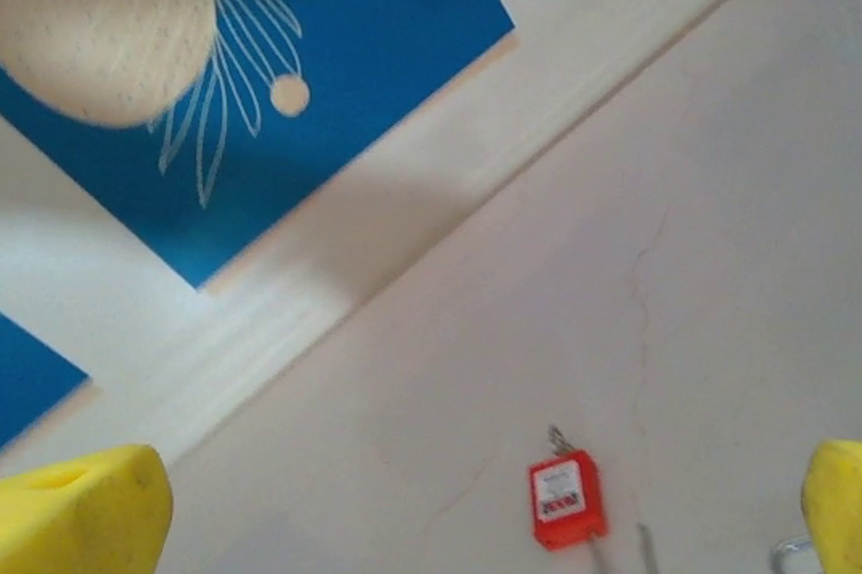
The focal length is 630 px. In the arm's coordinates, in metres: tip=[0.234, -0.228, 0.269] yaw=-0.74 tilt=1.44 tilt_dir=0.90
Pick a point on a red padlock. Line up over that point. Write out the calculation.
Red padlock: at (566, 500)
Where the gripper would land: below the image
Error right in the image ≈ -0.073 m
Error up in the image ≈ 0.155 m
Image right, in the arm's axes = (cos(yaw), sin(yaw)) = (cos(-0.74), sin(-0.74)) = (0.738, -0.674)
Image up, in the arm's axes = (-sin(yaw), cos(yaw)) = (0.674, 0.738)
Move = error right × image right + error up × image up = -0.073 × (0.738, -0.674) + 0.155 × (0.674, 0.738) = (0.051, 0.164) m
New position = tip + move = (0.234, -0.228) + (0.051, 0.164) = (0.285, -0.064) m
Length of the move = √(0.051² + 0.164²) = 0.172 m
Already lined up (within 0.02 m)? 0.172 ≥ 0.02, so no
